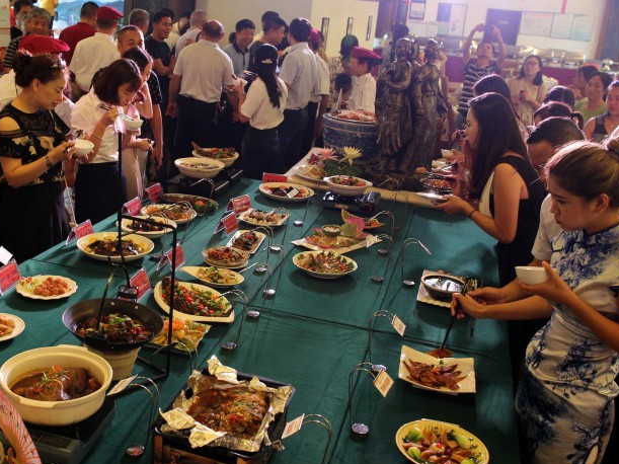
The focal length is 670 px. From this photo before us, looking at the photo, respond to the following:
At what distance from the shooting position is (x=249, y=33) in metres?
6.76

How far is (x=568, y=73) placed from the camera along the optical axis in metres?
11.7

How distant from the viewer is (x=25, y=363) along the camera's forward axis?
5.26ft

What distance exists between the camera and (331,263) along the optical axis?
295cm

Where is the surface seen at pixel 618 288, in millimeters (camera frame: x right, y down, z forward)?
(801, 145, 1879)

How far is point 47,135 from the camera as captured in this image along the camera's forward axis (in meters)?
2.78

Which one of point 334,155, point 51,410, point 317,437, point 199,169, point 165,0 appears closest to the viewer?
point 51,410

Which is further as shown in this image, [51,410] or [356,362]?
[356,362]

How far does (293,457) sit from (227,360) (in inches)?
19.0

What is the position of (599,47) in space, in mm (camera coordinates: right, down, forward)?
(7654, -4965, 18857)

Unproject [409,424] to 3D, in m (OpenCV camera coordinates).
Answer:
(0.26, 0.52, 1.87)

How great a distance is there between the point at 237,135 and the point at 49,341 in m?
4.42

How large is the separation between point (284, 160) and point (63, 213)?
3171 millimetres

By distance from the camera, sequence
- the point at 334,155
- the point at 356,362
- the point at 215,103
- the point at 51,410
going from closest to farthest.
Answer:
the point at 51,410
the point at 356,362
the point at 334,155
the point at 215,103

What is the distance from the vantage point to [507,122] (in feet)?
9.20

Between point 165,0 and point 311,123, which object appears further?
point 165,0

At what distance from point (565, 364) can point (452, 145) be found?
4385mm

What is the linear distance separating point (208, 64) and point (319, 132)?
151 centimetres

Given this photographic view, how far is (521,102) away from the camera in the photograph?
6.46 m

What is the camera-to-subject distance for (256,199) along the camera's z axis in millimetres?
3922

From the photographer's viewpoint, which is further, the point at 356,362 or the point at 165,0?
the point at 165,0

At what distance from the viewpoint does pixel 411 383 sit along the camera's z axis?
2.12 m

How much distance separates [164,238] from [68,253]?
1.59 feet
